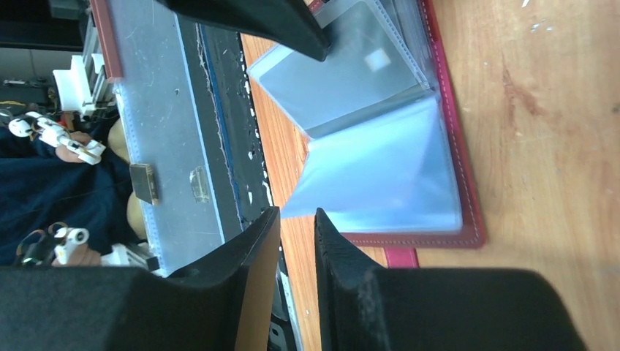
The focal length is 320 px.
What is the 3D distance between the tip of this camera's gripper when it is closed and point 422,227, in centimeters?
6.6

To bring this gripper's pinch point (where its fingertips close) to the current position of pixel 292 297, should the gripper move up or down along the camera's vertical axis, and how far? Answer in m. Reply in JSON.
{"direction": "down", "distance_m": 0.097}

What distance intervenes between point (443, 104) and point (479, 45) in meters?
0.028

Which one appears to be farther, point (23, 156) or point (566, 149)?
point (23, 156)

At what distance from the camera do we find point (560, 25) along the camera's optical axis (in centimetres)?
11.6

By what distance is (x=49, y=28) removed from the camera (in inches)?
130.02

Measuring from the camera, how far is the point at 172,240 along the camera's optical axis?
56.3 centimetres

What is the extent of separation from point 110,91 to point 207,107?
54.5 centimetres

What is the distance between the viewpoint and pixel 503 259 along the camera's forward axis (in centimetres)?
14.5

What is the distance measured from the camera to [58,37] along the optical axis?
3.339m

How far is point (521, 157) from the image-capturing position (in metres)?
0.133

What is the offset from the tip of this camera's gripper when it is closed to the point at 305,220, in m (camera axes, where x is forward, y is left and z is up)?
(0.108, -0.004, -0.019)

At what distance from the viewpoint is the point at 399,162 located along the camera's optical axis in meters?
0.155

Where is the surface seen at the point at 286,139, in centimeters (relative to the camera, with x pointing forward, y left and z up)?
(25.6, 1.6, 2.8)

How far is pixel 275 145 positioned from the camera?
271 mm

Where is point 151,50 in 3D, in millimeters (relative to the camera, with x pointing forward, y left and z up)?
(468, 233, 184)

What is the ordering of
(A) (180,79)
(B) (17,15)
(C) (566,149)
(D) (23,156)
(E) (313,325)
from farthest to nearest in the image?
(B) (17,15) > (D) (23,156) > (A) (180,79) > (E) (313,325) > (C) (566,149)

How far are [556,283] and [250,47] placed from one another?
0.261m

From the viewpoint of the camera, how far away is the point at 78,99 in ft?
2.834

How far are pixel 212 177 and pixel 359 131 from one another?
0.807 feet

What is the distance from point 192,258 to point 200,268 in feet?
1.516

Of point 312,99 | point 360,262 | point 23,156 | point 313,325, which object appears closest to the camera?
point 360,262

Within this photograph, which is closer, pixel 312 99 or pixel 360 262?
pixel 360 262

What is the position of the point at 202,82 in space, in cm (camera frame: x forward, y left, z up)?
(34.8, 11.6, 10.2)

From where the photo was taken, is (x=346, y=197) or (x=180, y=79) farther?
(x=180, y=79)

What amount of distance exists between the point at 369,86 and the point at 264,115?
134 mm

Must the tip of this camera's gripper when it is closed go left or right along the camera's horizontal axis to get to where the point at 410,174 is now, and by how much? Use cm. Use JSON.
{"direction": "right", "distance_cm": 5.5}
